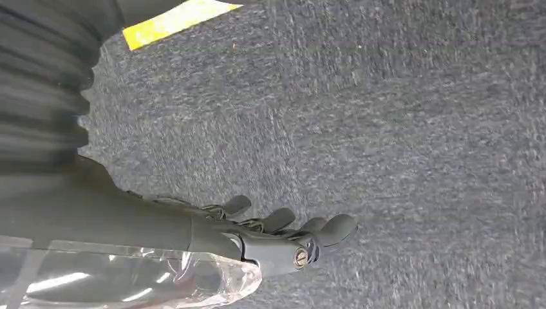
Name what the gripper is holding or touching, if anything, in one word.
Nothing

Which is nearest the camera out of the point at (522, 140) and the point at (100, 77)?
The point at (522, 140)

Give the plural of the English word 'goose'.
The plural of 'goose' is 'geese'.

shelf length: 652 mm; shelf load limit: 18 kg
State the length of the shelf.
The shelf is 652 mm long.

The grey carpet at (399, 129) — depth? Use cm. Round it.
Roughly 67 centimetres

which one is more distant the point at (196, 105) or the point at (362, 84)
The point at (196, 105)

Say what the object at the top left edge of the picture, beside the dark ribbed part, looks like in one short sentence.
It is a flat yellow strip or piece, partly hidden by a dark part.

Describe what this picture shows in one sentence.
A dark robotic hand with several fingers, partly wrapped in clear plastic, reaches over a grey carpeted floor, with a piece of something yellow near the top.

